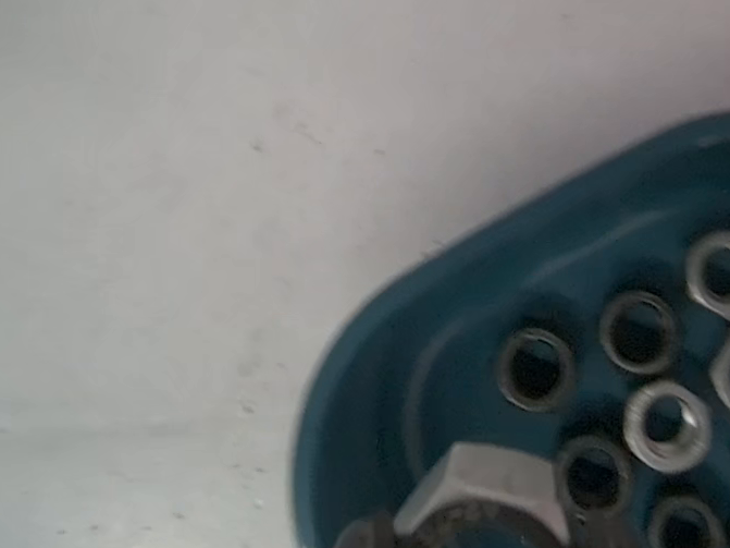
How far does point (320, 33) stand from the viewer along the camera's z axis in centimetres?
24.5

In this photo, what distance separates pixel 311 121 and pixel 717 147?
13.5 centimetres

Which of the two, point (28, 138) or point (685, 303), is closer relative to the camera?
point (685, 303)

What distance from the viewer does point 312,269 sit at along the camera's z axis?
0.811 feet

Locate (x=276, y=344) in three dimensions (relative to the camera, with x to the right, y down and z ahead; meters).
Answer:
(-0.026, 0.019, 0.251)

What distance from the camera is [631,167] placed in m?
0.157

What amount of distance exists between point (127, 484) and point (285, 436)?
5.4 centimetres

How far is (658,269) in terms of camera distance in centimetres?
21.2

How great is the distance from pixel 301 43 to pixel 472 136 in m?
0.066

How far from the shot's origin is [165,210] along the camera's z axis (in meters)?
0.261

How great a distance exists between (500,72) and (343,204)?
0.065 meters

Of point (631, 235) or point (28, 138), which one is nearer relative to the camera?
point (631, 235)

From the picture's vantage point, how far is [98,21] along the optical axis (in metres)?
0.267

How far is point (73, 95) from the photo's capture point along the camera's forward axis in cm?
26.9

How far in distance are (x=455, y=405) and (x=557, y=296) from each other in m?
0.044

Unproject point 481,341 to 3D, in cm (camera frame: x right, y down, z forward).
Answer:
(3.7, 1.8, 22.9)

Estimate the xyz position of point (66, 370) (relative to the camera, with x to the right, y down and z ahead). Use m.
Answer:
(-0.094, 0.026, 0.271)

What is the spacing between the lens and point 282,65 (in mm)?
249

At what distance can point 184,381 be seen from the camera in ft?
0.853

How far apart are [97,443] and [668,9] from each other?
227mm
